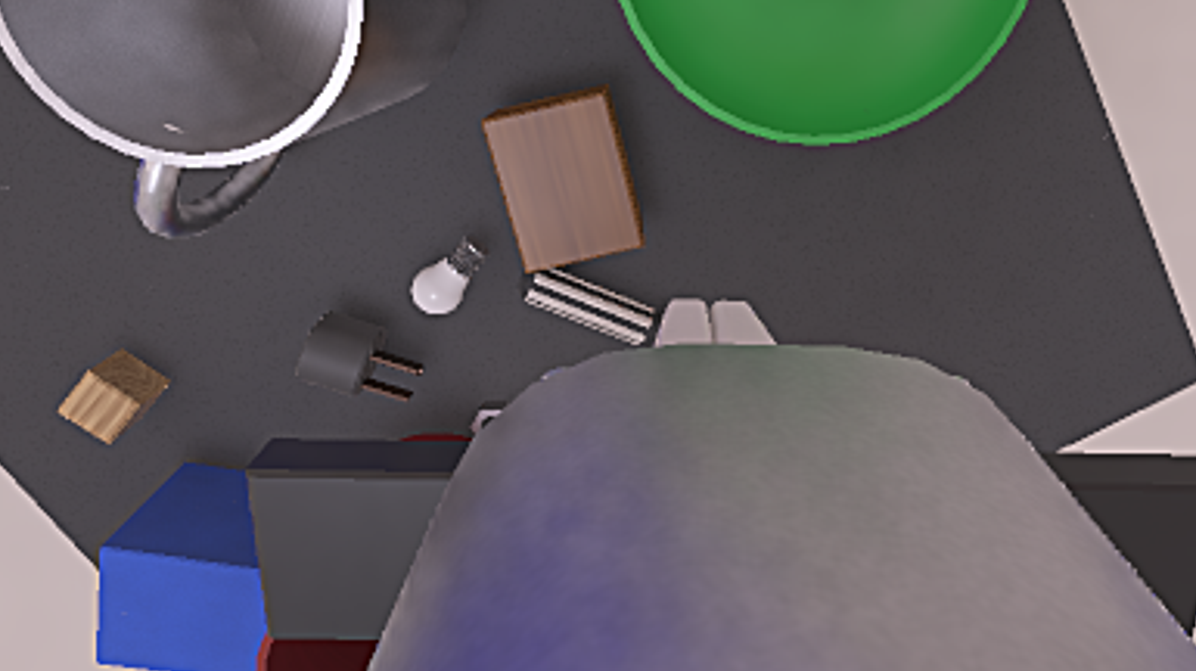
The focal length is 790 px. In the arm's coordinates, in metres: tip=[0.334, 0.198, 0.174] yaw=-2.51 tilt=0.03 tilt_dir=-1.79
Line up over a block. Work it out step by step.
Block: at (563, 178)
Going straight down, the gripper lands at: (667, 137)
Error right in the picture ~ -0.037 m
Error up in the picture ~ -0.010 m
Picture right, in the arm's axes = (cos(yaw), sin(yaw)) = (cos(-2.51), sin(-2.51)) = (-0.807, -0.590)
Picture up, in the arm's axes = (-sin(yaw), cos(yaw)) = (0.590, -0.807)
Move = error right * picture right + error up * picture up = -0.037 * (-0.807, -0.590) + (-0.010) * (0.590, -0.807) = (0.024, 0.030) m
New position = tip + move = (0.334, 0.198) + (0.024, 0.030) = (0.358, 0.228) m
Length of the move = sqrt(0.024**2 + 0.030**2) = 0.038 m
Lined up before the move (within 0.02 m)? 0.038 >= 0.02, so no
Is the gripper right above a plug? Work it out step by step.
Plug: at (349, 358)
Going straight down, the gripper lands at: (667, 137)
Error right in the picture ~ -0.118 m
Error up in the picture ~ -0.081 m
Picture right, in the arm's axes = (cos(yaw), sin(yaw)) = (cos(-2.51), sin(-2.51)) = (-0.807, -0.590)
Picture up, in the arm's axes = (-sin(yaw), cos(yaw)) = (0.590, -0.807)
Move = error right * picture right + error up * picture up = -0.118 * (-0.807, -0.590) + (-0.081) * (0.590, -0.807) = (0.047, 0.135) m
New position = tip + move = (0.334, 0.198) + (0.047, 0.135) = (0.381, 0.333) m
Length of the move = sqrt(0.047**2 + 0.135**2) = 0.143 m
Lined up (within 0.02 m)? 0.143 >= 0.02, so no
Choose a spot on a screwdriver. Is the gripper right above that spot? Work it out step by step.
Screwdriver: at (591, 305)
Going straight down, the gripper lands at: (667, 137)
Error right in the picture ~ -0.029 m
Error up in the picture ~ -0.065 m
Picture right, in the arm's axes = (cos(yaw), sin(yaw)) = (cos(-2.51), sin(-2.51)) = (-0.807, -0.590)
Picture up, in the arm's axes = (-sin(yaw), cos(yaw)) = (0.590, -0.807)
Move = error right * picture right + error up * picture up = -0.029 * (-0.807, -0.590) + (-0.065) * (0.590, -0.807) = (-0.015, 0.070) m
New position = tip + move = (0.334, 0.198) + (-0.015, 0.070) = (0.319, 0.268) m
Length of the move = sqrt((-0.015)**2 + 0.070**2) = 0.072 m
Lined up (within 0.02 m)? 0.072 >= 0.02, so no
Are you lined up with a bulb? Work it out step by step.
Bulb: at (448, 278)
Going straight down, the gripper lands at: (667, 137)
Error right in the picture ~ -0.083 m
Error up in the picture ~ -0.054 m
Picture right, in the arm's axes = (cos(yaw), sin(yaw)) = (cos(-2.51), sin(-2.51)) = (-0.807, -0.590)
Picture up, in the arm's axes = (-sin(yaw), cos(yaw)) = (0.590, -0.807)
Move = error right * picture right + error up * picture up = -0.083 * (-0.807, -0.590) + (-0.054) * (0.590, -0.807) = (0.035, 0.093) m
New position = tip + move = (0.334, 0.198) + (0.035, 0.093) = (0.369, 0.291) m
Length of the move = sqrt(0.035**2 + 0.093**2) = 0.099 m
Lined up (within 0.02 m)? 0.099 >= 0.02, so no
